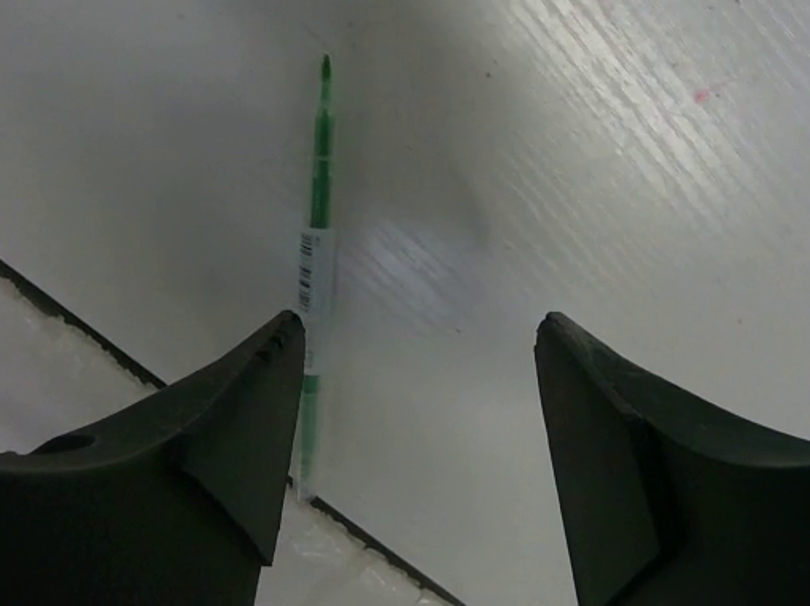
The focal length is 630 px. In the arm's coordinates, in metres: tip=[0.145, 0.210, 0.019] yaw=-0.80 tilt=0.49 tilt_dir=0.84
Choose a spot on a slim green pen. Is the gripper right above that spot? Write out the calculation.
Slim green pen: pixel (319, 185)
Going straight down, the gripper lands at: (424, 265)
Gap right in the image ≈ -0.029 m
Gap up in the image ≈ 0.025 m
Image right, in the arm's axes = (cos(yaw), sin(yaw)) = (cos(-0.80), sin(-0.80)) = (0.697, -0.717)
Image up, in the arm's axes = (-sin(yaw), cos(yaw)) = (0.717, 0.697)
Move = gap right × image right + gap up × image up = -0.029 × (0.697, -0.717) + 0.025 × (0.717, 0.697) = (-0.002, 0.038) m
Goal = tip + move = (0.145, 0.210) + (-0.002, 0.038) = (0.143, 0.248) m
Distance to move = √((-0.002)² + 0.038²) = 0.038 m
Lined up (within 0.02 m)? 0.038 ≥ 0.02, so no
